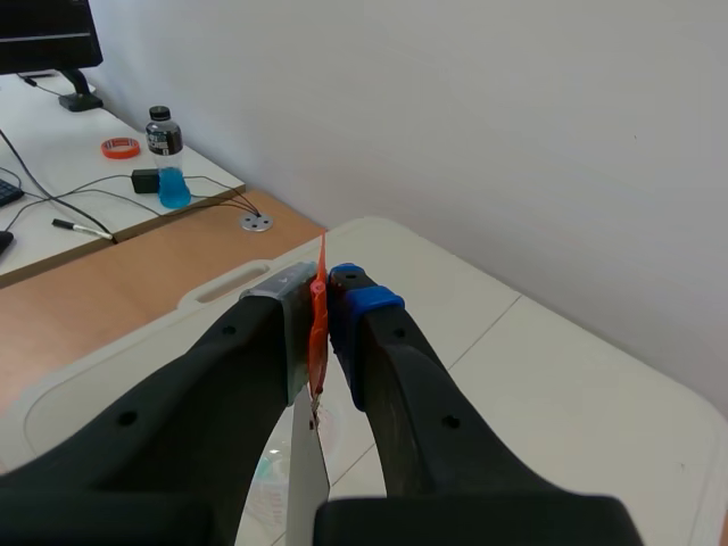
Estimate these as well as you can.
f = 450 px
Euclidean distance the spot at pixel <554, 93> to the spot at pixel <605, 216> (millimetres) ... 183
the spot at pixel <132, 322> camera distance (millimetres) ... 774
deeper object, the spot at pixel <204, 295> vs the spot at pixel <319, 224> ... spot at pixel <319, 224>
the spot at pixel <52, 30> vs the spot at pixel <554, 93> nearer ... spot at pixel <554, 93>
